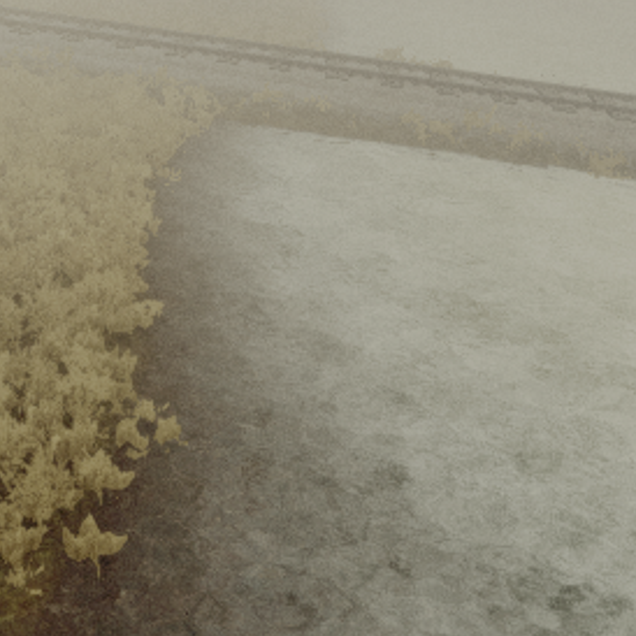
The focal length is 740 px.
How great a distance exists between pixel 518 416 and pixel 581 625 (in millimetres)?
2927

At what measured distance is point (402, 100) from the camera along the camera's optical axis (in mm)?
18790

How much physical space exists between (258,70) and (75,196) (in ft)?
28.5

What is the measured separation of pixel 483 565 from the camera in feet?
24.3

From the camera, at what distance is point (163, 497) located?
22.9 ft

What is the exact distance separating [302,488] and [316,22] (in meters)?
23.9

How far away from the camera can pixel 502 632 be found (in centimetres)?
679

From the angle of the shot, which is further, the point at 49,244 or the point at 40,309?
the point at 49,244

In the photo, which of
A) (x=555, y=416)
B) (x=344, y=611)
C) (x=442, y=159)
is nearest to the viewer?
(x=344, y=611)

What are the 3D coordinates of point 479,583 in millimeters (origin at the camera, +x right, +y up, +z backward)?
(1373, -2380, -7180)

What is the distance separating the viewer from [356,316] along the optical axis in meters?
10.8

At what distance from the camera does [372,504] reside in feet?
25.1

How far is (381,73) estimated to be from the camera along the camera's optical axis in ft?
63.7

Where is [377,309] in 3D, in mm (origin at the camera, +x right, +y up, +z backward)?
(767, 133, -11079)

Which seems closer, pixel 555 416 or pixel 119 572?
pixel 119 572

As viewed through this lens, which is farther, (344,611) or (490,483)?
(490,483)

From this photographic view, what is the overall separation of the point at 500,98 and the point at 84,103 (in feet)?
34.0

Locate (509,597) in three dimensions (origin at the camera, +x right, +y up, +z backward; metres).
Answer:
(1.62, -2.47, -7.14)

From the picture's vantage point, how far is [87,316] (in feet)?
28.3

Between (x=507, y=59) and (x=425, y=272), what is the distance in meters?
20.2

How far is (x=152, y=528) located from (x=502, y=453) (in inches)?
165

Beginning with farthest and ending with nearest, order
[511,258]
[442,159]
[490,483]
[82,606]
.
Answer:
[442,159], [511,258], [490,483], [82,606]

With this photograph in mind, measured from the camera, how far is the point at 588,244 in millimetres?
15173
